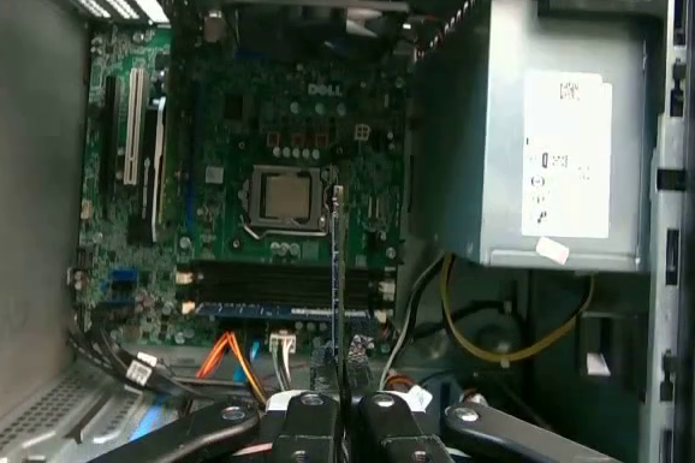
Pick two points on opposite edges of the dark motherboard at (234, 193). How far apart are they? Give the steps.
Physical size ≈ 24.3 cm
Opposite edges: (83, 180), (401, 208)
Apparent size = √((401 - 83)² + (208 - 180)²) = 319 px
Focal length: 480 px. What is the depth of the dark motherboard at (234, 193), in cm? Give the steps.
Distance from the camera = focal length · physical size / apparent size = 480 · 24.3 / 319 = 36.6 cm
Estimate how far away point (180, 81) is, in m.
0.315
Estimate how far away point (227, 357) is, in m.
0.339
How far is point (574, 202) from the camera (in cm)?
22.7
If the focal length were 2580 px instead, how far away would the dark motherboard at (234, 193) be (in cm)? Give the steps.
Distance from the camera = focal length · physical size / apparent size = 2580 · 24.3 / 319 = 196.5 cm
